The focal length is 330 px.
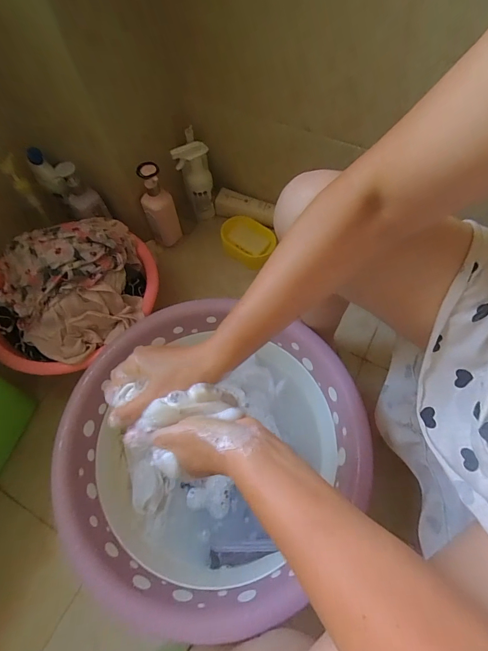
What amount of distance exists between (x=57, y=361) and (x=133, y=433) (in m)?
0.46

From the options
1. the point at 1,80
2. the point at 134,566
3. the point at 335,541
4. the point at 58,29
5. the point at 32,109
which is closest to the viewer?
the point at 335,541

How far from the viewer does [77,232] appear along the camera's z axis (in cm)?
65.3

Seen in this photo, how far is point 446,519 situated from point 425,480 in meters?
0.06

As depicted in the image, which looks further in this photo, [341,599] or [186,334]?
[186,334]

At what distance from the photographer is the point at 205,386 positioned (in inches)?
12.30

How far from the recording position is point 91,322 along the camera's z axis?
67.8 centimetres

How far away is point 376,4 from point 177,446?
0.71 meters

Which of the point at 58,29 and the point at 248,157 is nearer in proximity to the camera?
the point at 58,29

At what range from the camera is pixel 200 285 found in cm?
89.3

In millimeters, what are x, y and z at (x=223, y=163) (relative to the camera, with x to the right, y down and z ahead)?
(-58, -465, 942)

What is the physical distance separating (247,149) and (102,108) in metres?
0.36

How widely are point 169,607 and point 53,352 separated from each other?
0.49 m

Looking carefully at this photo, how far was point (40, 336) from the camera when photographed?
68.6cm

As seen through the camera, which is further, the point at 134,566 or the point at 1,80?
the point at 1,80

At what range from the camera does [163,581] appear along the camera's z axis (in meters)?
0.51

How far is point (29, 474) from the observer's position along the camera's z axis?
0.70 metres

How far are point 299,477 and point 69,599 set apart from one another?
0.63 meters

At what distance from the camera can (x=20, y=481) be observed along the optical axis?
69.3 centimetres

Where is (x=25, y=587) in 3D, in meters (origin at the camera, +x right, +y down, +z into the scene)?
(-0.402, 0.481, 0.630)

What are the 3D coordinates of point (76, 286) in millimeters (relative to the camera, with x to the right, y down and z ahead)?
(-324, -77, 648)

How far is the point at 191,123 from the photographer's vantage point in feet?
2.79

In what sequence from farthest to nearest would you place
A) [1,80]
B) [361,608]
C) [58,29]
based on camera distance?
[1,80], [58,29], [361,608]
